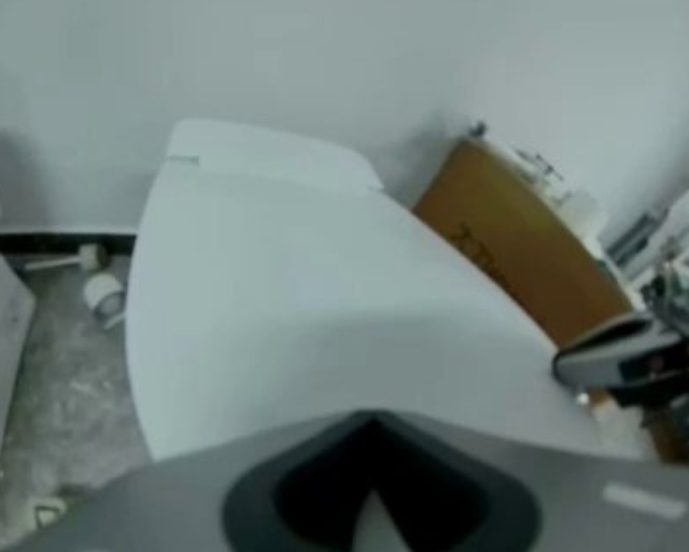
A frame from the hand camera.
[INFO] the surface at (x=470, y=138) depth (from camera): 65.5 cm
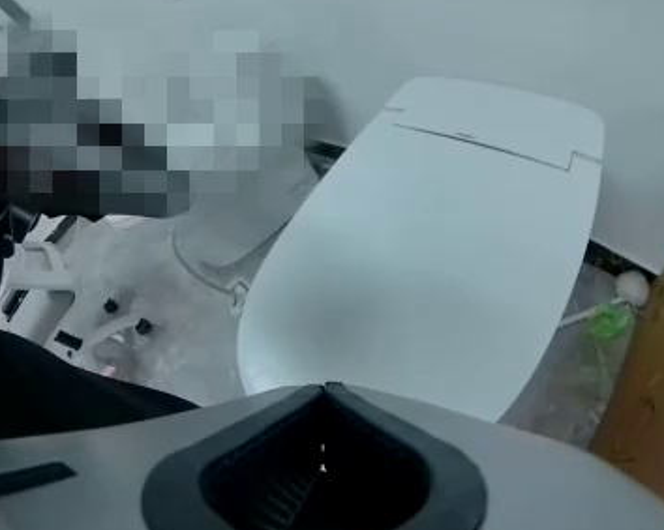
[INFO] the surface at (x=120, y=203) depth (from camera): 13.9 cm
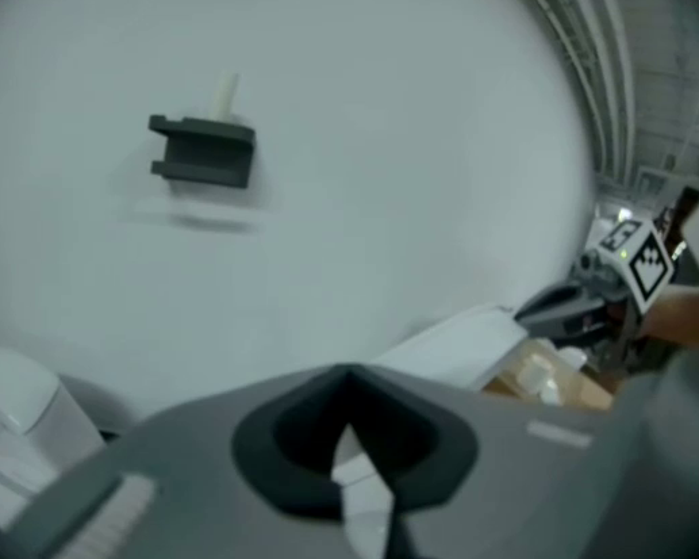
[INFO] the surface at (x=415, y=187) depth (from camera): 50.4 cm
